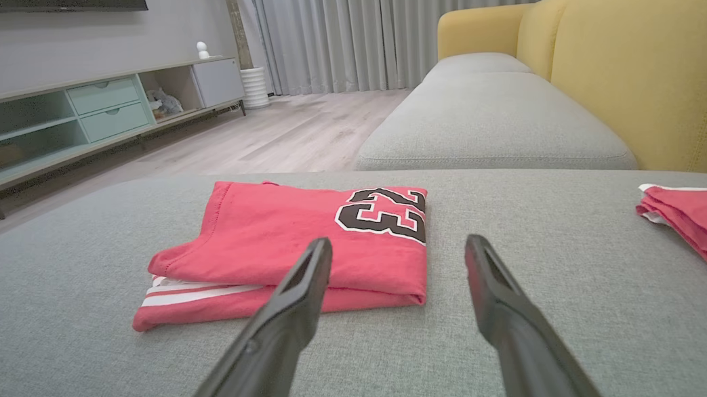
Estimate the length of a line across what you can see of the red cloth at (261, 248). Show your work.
Actual size ≈ 21.2 cm
Edges: (152, 259), (425, 233)
Size in the image = √((425 − 152)² + (259 − 233)²) = 274 px
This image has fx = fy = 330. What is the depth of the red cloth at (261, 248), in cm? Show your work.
Distance = focal length × actual size ÷ size in the image = 330 × 21.2 ÷ 274 = 25.5 cm
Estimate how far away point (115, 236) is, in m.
0.36
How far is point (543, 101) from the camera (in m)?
0.85
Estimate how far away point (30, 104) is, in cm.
157.1
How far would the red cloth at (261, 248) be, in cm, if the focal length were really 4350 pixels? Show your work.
Distance = focal length × actual size ÷ size in the image = 4350 × 21.2 ÷ 274 = 336.6 cm
